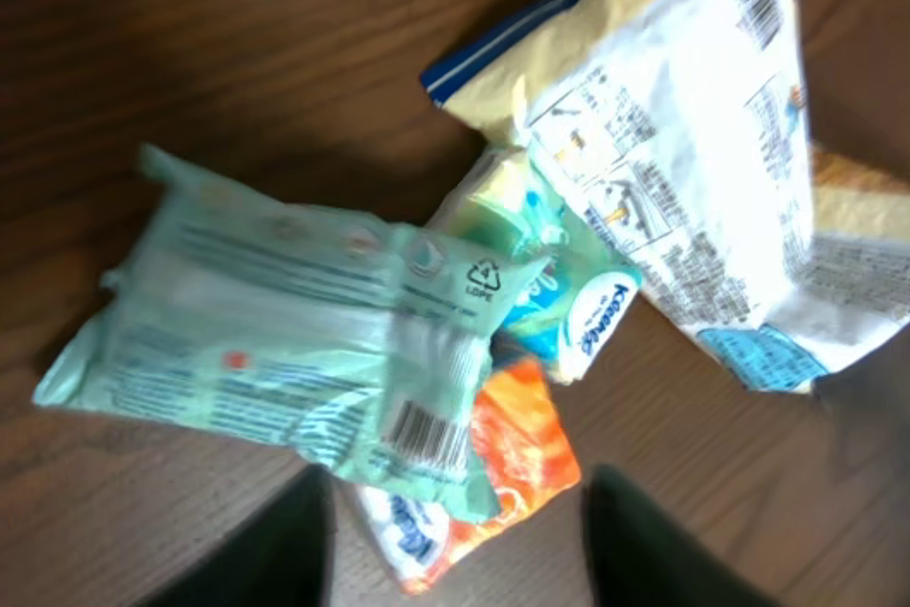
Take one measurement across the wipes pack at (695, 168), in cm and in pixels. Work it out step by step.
Actual size: about 8.9 cm
Edges: (618, 252), (799, 58)
Apparent size = sqrt((799 - 618)^2 + (252 - 58)^2) = 265 px
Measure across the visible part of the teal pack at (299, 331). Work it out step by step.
Actual size: about 9.9 cm
Edges: (105, 279), (483, 381)
Apparent size = sqrt((483 - 105)^2 + (381 - 279)^2) = 392 px
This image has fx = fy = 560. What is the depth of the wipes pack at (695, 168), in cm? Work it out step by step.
Depth = focal length * actual size / apparent size = 560 * 8.9 / 265 = 18.8 cm
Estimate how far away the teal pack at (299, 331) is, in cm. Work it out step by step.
Depth = focal length * actual size / apparent size = 560 * 9.9 / 392 = 14.1 cm
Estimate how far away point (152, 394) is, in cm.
13.6
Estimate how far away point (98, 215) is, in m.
0.157
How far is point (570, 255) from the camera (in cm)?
18.8
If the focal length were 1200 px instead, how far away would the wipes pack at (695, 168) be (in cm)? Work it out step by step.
Depth = focal length * actual size / apparent size = 1200 * 8.9 / 265 = 40.3 cm
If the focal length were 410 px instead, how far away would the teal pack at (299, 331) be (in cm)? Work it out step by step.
Depth = focal length * actual size / apparent size = 410 * 9.9 / 392 = 10.4 cm
